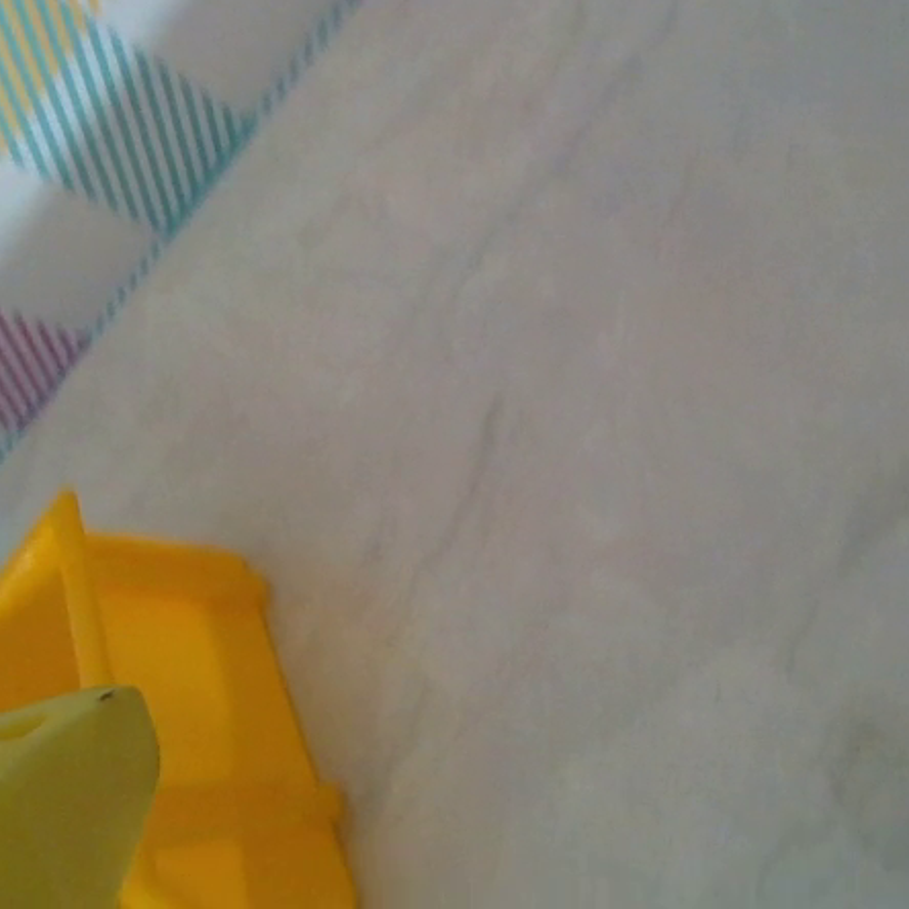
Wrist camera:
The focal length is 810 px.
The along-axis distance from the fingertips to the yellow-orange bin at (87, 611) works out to 12.8 centimeters.
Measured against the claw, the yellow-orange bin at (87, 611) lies left.
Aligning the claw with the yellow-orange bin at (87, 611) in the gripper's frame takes 14.3 centimeters left and 9.0 centimeters down.
